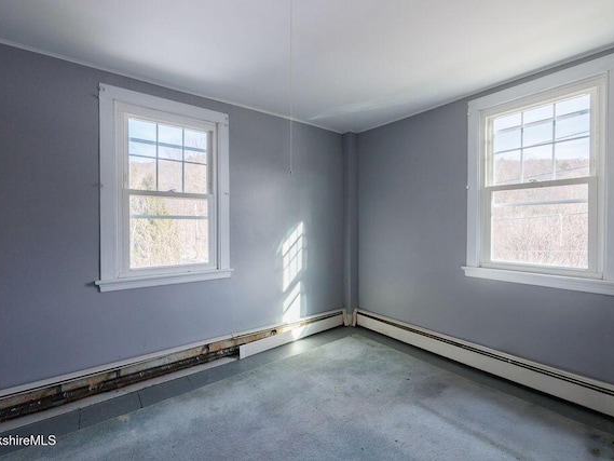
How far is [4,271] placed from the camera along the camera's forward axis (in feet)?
7.03

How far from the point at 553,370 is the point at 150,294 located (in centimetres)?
329

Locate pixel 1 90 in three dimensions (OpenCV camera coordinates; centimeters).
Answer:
(-204, -94, 212)

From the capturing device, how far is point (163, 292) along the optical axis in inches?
108

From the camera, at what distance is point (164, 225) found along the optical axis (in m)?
2.79

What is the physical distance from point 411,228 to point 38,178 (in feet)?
10.8

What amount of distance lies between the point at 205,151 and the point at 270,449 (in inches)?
98.8

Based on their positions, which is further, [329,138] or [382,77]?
[329,138]

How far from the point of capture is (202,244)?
9.85ft

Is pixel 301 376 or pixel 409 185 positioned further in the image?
pixel 409 185

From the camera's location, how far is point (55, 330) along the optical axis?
2.30 metres

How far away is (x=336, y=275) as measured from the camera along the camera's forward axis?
4.01 m

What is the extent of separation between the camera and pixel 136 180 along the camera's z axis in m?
2.64

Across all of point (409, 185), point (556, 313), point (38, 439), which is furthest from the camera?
point (409, 185)

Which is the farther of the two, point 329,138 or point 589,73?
point 329,138

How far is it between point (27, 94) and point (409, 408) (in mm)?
3492

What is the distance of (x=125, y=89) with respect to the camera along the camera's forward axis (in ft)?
8.35

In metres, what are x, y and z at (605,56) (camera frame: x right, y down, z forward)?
(2.07, -1.20, 2.05)

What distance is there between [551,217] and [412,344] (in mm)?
1816

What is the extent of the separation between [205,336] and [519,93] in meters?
3.50

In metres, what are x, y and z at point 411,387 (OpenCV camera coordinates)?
(0.86, 1.28, 2.48)

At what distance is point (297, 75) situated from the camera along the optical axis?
254 cm

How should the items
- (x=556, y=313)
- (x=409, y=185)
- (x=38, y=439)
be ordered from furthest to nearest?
(x=409, y=185) → (x=556, y=313) → (x=38, y=439)
